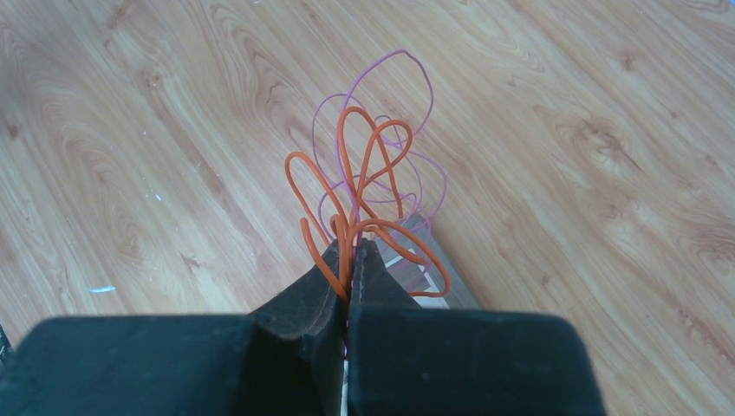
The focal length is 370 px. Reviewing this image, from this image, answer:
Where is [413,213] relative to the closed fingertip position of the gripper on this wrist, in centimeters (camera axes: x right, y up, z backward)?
(4.9, 1.1, -17.2)

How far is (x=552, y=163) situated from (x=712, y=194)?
119 mm

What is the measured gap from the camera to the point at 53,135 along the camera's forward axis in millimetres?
395

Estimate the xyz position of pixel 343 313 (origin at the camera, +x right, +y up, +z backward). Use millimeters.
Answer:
(-5, -27, -95)

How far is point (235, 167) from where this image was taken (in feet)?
1.165

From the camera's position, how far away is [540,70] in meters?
0.320

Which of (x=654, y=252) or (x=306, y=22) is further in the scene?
(x=306, y=22)

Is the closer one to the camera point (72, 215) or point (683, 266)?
point (683, 266)

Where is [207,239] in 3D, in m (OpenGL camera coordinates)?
(-0.148, -0.032, -0.351)

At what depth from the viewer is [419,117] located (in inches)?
13.07

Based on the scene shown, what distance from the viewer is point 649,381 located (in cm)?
27.8

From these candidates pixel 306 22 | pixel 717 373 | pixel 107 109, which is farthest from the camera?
pixel 107 109

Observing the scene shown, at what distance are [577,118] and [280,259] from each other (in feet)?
0.931

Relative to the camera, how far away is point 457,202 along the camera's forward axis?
317 mm

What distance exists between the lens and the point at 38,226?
38.3cm

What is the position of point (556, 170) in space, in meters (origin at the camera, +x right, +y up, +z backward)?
(0.160, 0.030, -0.307)

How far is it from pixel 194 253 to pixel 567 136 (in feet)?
1.145

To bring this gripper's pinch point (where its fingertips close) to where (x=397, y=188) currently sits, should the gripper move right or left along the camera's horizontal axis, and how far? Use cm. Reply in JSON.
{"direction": "right", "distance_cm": 3.5}

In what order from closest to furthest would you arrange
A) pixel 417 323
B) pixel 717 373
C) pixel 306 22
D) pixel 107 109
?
1. pixel 417 323
2. pixel 717 373
3. pixel 306 22
4. pixel 107 109

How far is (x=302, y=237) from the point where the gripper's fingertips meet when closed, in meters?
0.194

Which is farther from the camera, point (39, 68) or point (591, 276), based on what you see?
point (39, 68)

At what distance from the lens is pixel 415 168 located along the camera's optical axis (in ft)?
1.073

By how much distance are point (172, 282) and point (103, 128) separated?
181mm

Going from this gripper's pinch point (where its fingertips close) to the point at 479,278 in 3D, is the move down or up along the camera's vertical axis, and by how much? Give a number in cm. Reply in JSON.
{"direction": "down", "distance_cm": 4.2}

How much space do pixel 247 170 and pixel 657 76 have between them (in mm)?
363

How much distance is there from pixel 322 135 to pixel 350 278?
0.257 m

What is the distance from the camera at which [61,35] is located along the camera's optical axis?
1.343ft
